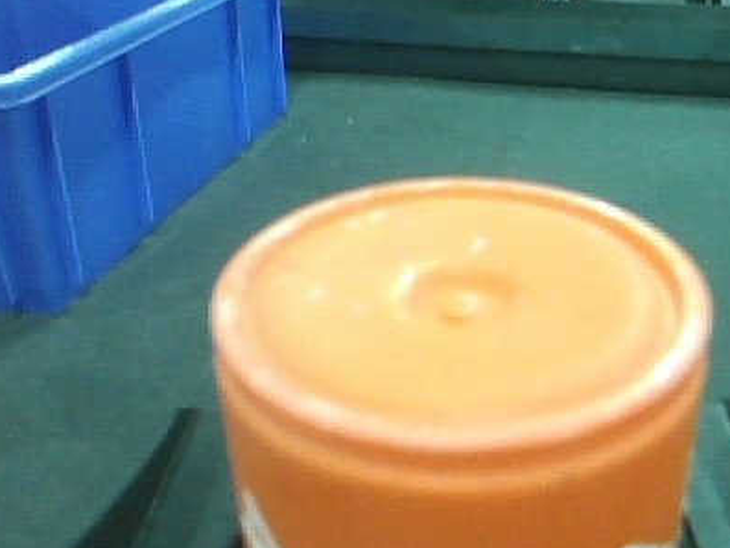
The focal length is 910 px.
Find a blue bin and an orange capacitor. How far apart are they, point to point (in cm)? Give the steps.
Blue bin: at (52, 93), depth ≈ 58.6 cm
Orange capacitor: at (461, 360), depth ≈ 7.6 cm
Difference across the image ≈ 27.0 cm
Depth difference = 58.6 - 7.6 = 51.0 cm
Straight-line distance = sqrt(difference across the image^2 + depth difference^2) = sqrt(27.0^2 + 51.0^2) = 57.7 cm
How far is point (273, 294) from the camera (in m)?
0.085
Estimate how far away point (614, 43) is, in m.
1.033
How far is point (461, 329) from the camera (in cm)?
8.0
